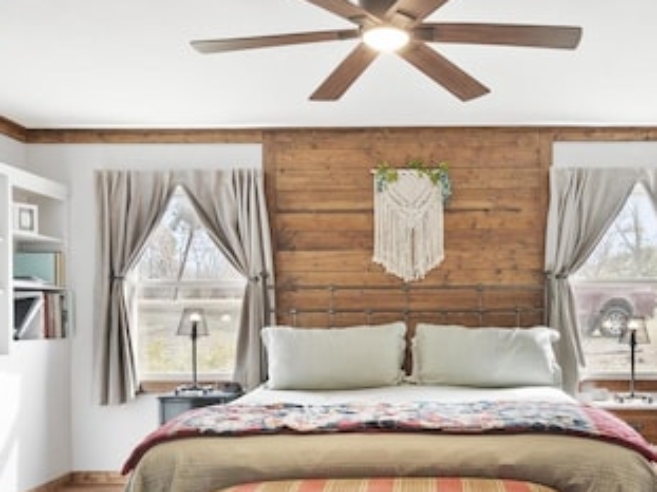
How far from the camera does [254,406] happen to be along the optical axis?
3843mm

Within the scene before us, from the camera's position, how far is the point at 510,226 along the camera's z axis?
5.57 meters

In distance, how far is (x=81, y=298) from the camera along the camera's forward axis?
596 centimetres

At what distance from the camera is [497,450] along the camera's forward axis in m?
2.92

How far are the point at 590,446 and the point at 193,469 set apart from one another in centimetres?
143

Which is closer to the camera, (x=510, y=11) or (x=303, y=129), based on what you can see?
(x=510, y=11)

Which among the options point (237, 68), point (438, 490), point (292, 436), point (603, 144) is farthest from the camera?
point (603, 144)

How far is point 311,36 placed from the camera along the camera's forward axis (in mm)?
3117

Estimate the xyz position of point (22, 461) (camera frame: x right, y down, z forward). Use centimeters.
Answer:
(-183, 132, 528)

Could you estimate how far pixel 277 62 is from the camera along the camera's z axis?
4414 millimetres

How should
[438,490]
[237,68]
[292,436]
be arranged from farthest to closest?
[237,68] > [292,436] > [438,490]

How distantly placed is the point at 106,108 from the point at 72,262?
115 centimetres

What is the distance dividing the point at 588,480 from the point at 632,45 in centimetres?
218

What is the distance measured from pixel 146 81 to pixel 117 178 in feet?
4.12

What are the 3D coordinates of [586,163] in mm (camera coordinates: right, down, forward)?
(1749, -562, 5591)

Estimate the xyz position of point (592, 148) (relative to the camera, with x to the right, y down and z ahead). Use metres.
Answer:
(1.79, -0.66, 5.59)

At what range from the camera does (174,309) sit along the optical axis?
5.93 m

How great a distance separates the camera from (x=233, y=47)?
10.6 feet

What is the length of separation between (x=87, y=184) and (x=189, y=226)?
0.72 meters

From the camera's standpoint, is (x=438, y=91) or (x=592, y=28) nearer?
(x=592, y=28)

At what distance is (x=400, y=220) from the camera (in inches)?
221

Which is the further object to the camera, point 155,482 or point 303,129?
point 303,129

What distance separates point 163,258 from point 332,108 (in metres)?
1.60
